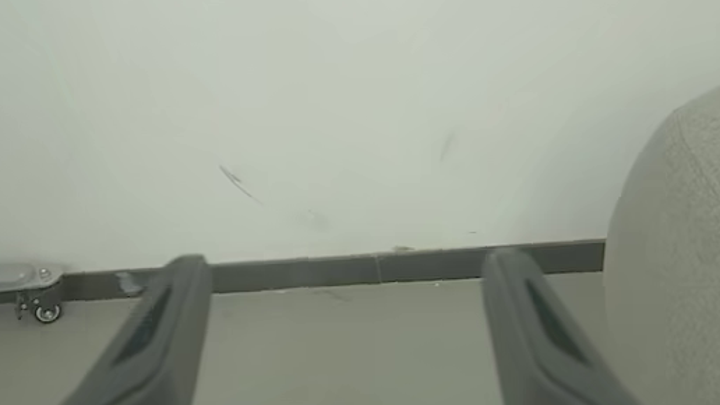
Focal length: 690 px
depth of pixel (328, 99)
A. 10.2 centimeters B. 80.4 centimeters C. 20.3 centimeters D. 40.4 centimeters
B
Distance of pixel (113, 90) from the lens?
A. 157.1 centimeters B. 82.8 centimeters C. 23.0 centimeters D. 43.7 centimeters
B
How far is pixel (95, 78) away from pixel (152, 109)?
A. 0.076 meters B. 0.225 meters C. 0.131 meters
A
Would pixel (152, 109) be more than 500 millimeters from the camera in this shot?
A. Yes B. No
A
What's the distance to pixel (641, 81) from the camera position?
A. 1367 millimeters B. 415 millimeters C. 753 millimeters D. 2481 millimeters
C
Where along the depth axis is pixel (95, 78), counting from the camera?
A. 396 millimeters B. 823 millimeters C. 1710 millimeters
B
